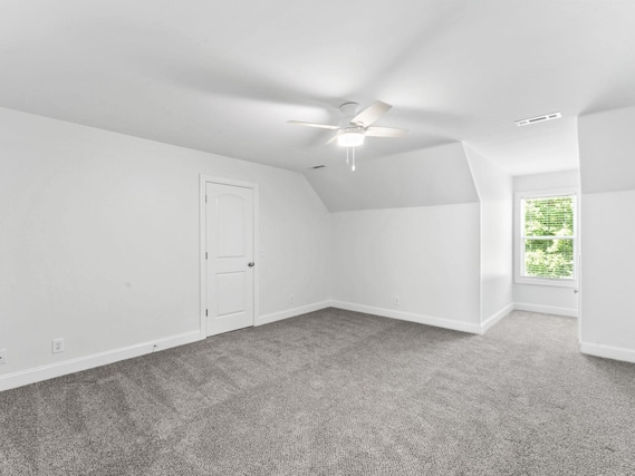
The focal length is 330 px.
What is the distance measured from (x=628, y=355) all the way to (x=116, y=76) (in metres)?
5.35

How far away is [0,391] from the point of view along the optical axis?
2.75 m

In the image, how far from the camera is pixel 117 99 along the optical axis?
8.83ft

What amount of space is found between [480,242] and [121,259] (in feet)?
14.7

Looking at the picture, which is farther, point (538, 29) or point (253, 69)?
point (253, 69)

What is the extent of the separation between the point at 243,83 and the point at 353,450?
260cm

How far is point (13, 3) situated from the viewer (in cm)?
158

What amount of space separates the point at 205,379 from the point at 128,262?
5.21ft

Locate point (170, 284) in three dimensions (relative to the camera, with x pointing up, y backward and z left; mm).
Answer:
(-569, -3950, 1794)

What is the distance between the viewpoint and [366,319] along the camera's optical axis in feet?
17.4

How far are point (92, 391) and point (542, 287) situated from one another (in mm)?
6524

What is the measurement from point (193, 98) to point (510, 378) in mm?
3757

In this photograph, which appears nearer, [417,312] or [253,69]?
[253,69]

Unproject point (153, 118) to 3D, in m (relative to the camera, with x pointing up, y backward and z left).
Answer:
(1.14, -3.11, 1.57)

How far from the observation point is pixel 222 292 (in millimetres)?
4522

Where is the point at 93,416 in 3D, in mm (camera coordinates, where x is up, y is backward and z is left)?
(-1324, -2399, 1666)

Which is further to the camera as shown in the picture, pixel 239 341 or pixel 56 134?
pixel 239 341

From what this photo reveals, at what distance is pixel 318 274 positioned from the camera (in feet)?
19.8

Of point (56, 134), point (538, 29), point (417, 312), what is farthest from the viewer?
point (417, 312)

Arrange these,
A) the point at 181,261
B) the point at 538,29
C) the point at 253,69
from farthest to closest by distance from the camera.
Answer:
the point at 181,261, the point at 253,69, the point at 538,29

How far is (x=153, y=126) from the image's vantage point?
3.32m

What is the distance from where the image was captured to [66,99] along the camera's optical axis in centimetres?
268

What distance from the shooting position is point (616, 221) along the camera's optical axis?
11.7 feet
